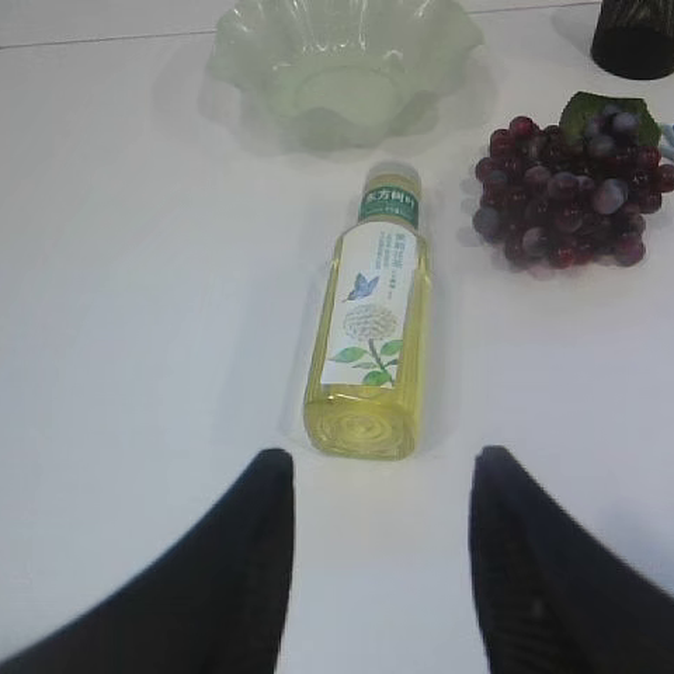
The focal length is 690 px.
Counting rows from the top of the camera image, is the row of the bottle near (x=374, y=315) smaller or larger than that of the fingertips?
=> The row number is smaller for the bottle near (x=374, y=315).
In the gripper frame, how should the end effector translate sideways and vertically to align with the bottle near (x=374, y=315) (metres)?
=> Shift 0.001 metres left and 0.061 metres down.
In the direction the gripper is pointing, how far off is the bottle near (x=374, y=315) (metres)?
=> 0.245 metres from the fingertips.
